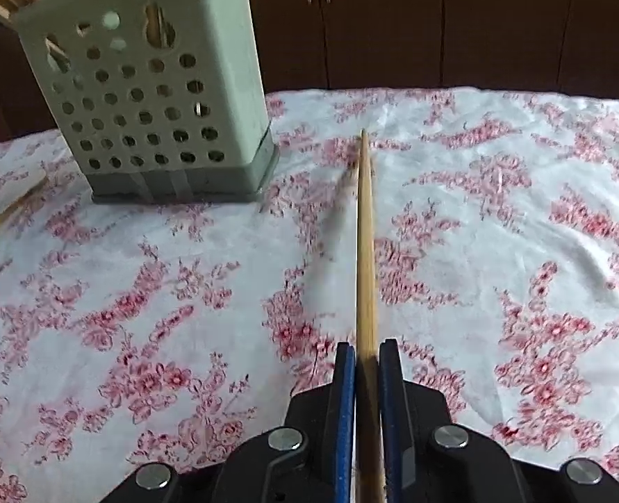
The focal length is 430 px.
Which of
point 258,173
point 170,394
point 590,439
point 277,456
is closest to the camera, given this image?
point 277,456

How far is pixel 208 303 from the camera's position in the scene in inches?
7.72

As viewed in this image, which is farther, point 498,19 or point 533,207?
point 498,19

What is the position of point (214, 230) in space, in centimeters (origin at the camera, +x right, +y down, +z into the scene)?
(-5.3, -1.1, 23.2)

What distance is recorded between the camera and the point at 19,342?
19.4cm

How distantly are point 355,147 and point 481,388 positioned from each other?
176 millimetres

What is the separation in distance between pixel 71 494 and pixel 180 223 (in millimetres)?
157

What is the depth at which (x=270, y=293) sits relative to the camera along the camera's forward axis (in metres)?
0.20

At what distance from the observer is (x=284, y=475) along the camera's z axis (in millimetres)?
70

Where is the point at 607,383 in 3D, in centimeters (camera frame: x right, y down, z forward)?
(11.5, 5.3, 13.3)

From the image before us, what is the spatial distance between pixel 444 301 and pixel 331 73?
4.335 feet

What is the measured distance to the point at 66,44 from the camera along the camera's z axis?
18.3cm

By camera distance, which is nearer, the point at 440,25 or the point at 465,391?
the point at 465,391

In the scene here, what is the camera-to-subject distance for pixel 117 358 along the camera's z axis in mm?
179

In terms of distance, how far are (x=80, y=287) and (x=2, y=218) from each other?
15.0 cm

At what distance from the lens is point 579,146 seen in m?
0.25

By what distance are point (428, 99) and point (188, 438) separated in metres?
0.28

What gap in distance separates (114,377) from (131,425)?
0.03 m

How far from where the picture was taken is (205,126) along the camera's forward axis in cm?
21.5

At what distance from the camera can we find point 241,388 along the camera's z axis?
0.16 meters

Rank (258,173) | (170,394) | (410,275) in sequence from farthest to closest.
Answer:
1. (258,173)
2. (410,275)
3. (170,394)

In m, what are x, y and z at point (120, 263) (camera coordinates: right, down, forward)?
(-0.106, 0.007, 0.224)

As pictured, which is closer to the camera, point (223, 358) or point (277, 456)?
point (277, 456)
